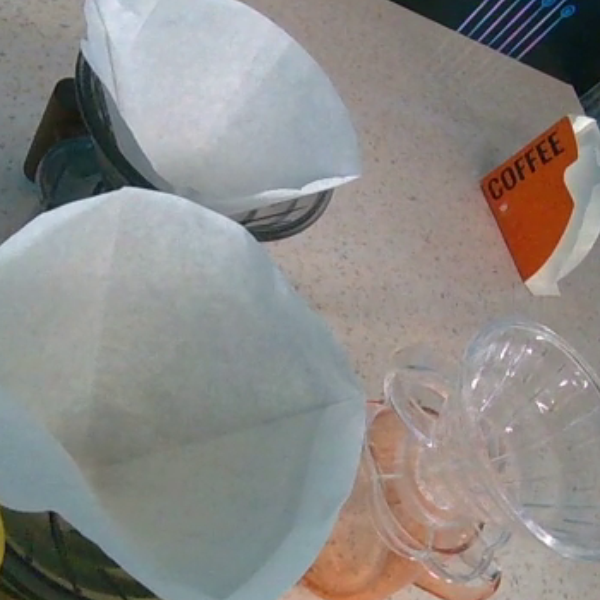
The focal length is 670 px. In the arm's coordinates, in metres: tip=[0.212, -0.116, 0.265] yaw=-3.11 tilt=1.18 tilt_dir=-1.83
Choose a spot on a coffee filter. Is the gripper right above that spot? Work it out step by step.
Coffee filter: pixel (139, 379)
Where the gripper would land: (159, 586)
Offset right in the picture ≈ 0.002 m
Offset up in the picture ≈ 0.067 m
Picture right, in the arm's axes = (cos(yaw), sin(yaw)) = (cos(-3.11), sin(-3.11)) = (-1.000, -0.032)
Picture up, in the arm's axes = (-sin(yaw), cos(yaw)) = (0.032, -1.000)
Move = offset right × picture right + offset up × picture up = 0.002 × (-1.000, -0.032) + 0.067 × (0.032, -1.000) = (0.000, -0.067) m
Goal = tip + move = (0.212, -0.116) + (0.000, -0.067) = (0.212, -0.183) m
Distance to move = √(0.000² + (-0.067)²) = 0.067 m
Lined up (within 0.02 m)? 0.067 ≥ 0.02, so no
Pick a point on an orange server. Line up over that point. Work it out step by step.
Orange server: pixel (362, 551)
Where the gripper would land: (159, 586)
Offset right in the picture ≈ 0.191 m
Offset up in the picture ≈ 0.067 m
Picture right, in the arm's axes = (cos(yaw), sin(yaw)) = (cos(-3.11), sin(-3.11)) = (-1.000, -0.032)
Picture up, in the arm's axes = (-sin(yaw), cos(yaw)) = (0.032, -1.000)
Move = offset right × picture right + offset up × picture up = 0.191 × (-1.000, -0.032) + 0.067 × (0.032, -1.000) = (-0.189, -0.073) m
Goal = tip + move = (0.212, -0.116) + (-0.189, -0.073) = (0.023, -0.189) m
Distance to move = √((-0.189)² + (-0.073)²) = 0.203 m
Lined up before moving (within 0.02 m)? 0.203 ≥ 0.02, so no
